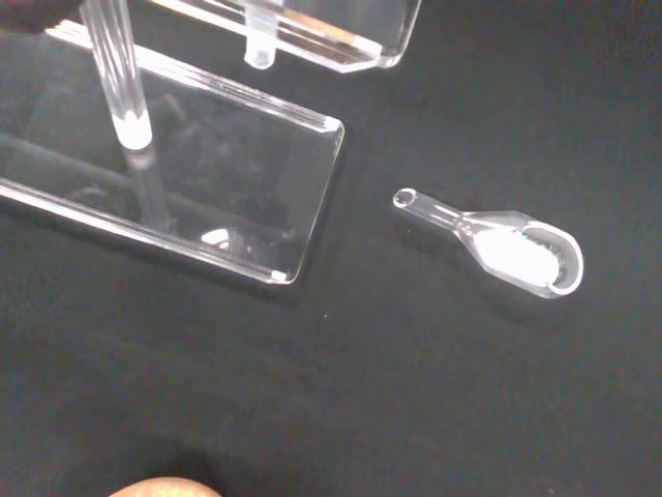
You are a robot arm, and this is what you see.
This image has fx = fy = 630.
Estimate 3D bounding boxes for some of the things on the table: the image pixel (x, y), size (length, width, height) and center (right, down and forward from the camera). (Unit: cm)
clear glass weighing funnel: [540, 259], [10.5, 3.3, 1.7], [8.4, -0.5, 33.6] cm

